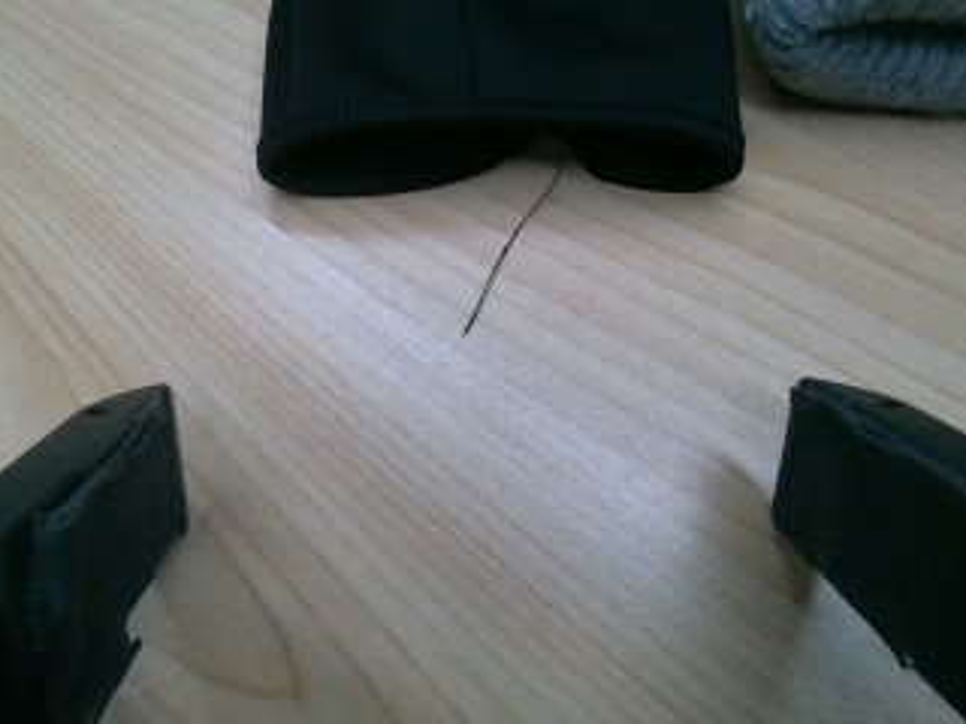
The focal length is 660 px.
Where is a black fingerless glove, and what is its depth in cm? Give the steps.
Location: (418, 85)
Endpoints: (264, 98), (735, 98)
Size in the image = 735 - 264 = 471 px
True size ≈ 8.7 cm
Distance from the camera = focal length · true size / size in the image = 660 · 8.7 / 471 = 12.2 cm
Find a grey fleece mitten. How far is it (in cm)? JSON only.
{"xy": [937, 55], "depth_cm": 12.6}
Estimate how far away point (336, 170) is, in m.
0.126
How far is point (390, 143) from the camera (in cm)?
12.7
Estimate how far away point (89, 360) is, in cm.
11.1
